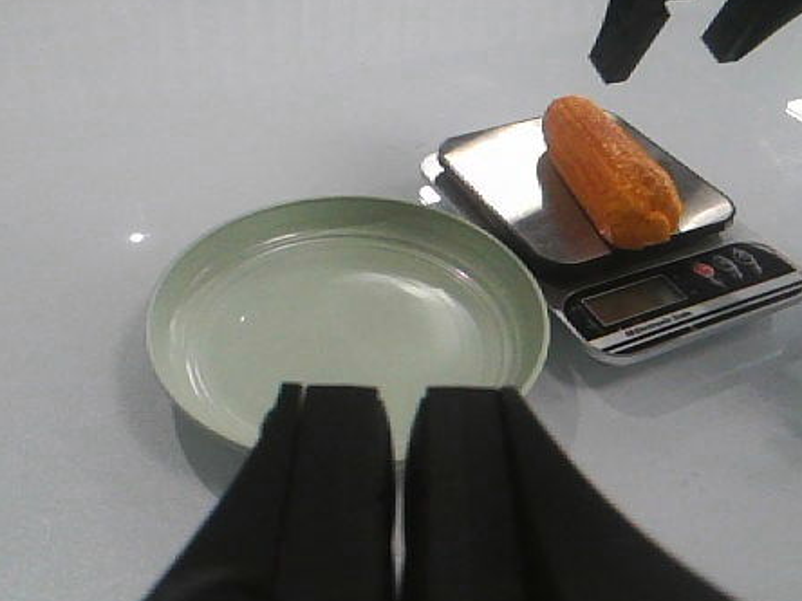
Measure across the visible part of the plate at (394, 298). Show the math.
True size ≈ 19.4 cm
Edges: (149, 309), (546, 341)
Apparent size = √((546 − 149)² + (341 − 309)²) = 398 px
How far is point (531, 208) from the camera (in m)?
0.501
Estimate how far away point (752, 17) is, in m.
0.443
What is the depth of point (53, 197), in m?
0.557
